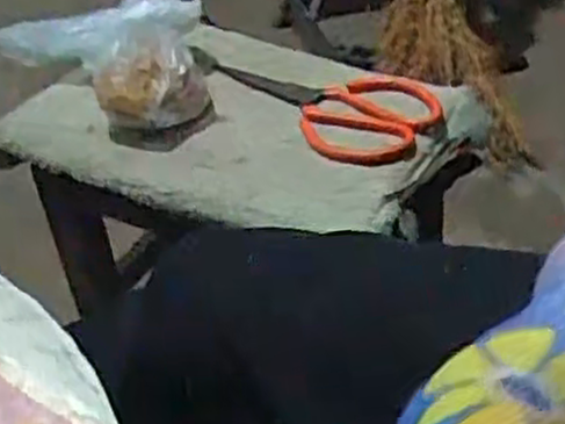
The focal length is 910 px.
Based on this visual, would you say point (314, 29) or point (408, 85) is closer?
point (408, 85)

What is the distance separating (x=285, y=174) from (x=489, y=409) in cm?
48.3

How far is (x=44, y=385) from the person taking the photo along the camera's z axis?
466mm

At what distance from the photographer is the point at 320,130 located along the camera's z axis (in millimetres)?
678

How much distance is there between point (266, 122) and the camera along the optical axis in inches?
27.17

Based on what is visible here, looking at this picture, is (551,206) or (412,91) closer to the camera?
(412,91)

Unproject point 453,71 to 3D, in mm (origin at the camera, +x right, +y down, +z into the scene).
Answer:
(213, -176, 1120)

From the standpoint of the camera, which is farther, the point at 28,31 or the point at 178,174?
the point at 28,31

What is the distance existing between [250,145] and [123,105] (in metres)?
0.098

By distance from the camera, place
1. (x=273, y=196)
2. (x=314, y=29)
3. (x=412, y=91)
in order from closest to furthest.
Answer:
1. (x=273, y=196)
2. (x=412, y=91)
3. (x=314, y=29)

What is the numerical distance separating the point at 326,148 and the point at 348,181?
0.132ft

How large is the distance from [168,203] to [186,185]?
0.067ft

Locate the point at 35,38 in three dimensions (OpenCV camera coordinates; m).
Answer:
(-0.201, -0.142, 0.761)

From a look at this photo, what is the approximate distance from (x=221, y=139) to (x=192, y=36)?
4.63 inches

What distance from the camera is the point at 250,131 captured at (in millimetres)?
685

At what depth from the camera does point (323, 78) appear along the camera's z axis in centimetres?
73.0

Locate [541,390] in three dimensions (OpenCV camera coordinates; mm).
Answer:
(50, 35, 172)

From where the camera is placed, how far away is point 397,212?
620 millimetres

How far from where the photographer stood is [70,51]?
756 millimetres

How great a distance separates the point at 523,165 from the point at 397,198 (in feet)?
1.733

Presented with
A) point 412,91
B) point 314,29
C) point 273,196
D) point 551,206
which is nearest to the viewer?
point 273,196

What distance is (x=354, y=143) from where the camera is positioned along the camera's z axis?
660 millimetres

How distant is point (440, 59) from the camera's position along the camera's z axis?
111.3 cm
